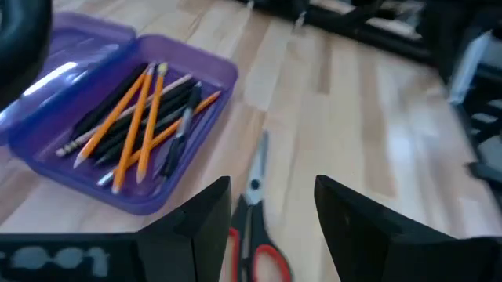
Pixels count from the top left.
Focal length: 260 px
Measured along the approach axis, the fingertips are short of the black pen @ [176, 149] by 147 mm.
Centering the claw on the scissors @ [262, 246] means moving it 2 mm to the left and 105 mm down.
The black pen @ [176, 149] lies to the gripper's left.
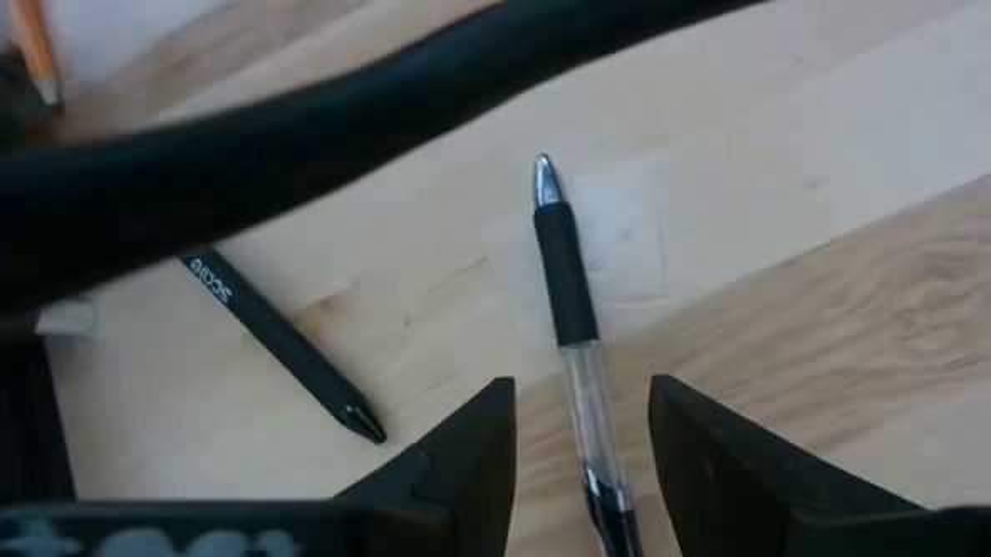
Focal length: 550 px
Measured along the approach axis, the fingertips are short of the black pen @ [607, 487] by 24 mm.
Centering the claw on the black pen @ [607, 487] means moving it 8 mm to the right and 39 mm down.
